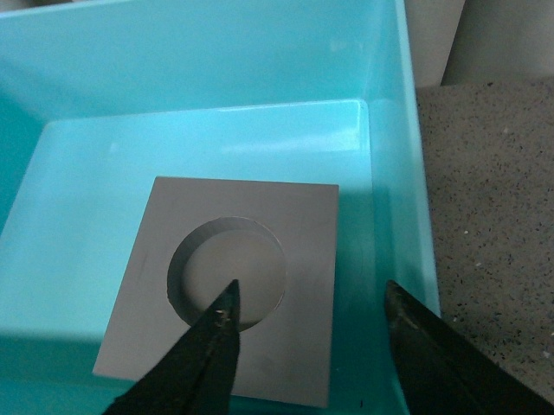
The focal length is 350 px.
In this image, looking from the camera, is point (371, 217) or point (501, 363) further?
point (371, 217)

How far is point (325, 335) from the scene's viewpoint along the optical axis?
0.13 meters

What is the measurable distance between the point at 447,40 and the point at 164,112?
22.5cm

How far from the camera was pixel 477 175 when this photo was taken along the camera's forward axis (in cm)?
23.0

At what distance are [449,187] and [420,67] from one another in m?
0.09

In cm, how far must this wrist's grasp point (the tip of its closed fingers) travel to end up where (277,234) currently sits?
5.2

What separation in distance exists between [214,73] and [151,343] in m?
0.19

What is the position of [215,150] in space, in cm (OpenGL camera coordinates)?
(-4.9, 4.9, -27.3)

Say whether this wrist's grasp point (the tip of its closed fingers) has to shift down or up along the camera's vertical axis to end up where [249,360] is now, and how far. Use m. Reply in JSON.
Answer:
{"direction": "down", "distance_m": 0.035}

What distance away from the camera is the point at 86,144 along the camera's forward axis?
30.1 centimetres

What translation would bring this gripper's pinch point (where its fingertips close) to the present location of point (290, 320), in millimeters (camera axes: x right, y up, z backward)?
(-3, -20, -35)

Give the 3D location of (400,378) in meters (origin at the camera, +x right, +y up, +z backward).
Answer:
(0.032, -0.043, -0.089)

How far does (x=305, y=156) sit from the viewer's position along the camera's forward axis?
25.6 centimetres

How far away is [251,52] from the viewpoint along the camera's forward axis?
0.23 metres

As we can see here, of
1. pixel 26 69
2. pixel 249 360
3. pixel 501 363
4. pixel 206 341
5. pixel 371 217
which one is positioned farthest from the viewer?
pixel 26 69

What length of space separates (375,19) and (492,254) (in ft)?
0.52

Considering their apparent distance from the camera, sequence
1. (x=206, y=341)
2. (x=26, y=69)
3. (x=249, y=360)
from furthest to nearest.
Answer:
1. (x=26, y=69)
2. (x=249, y=360)
3. (x=206, y=341)

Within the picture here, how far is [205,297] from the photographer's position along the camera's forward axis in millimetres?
154

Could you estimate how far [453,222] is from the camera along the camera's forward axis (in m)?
0.22

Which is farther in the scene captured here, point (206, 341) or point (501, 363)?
point (501, 363)

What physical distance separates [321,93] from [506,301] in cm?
18.6

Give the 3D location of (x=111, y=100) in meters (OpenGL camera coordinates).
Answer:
(-0.140, 0.094, -0.288)

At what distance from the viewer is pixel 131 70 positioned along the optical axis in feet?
0.84

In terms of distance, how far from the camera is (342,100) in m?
0.27

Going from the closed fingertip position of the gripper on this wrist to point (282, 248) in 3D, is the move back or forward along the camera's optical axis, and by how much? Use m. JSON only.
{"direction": "forward", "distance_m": 0.047}

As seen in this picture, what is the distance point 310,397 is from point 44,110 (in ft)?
1.07

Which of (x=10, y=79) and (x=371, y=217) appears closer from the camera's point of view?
(x=371, y=217)
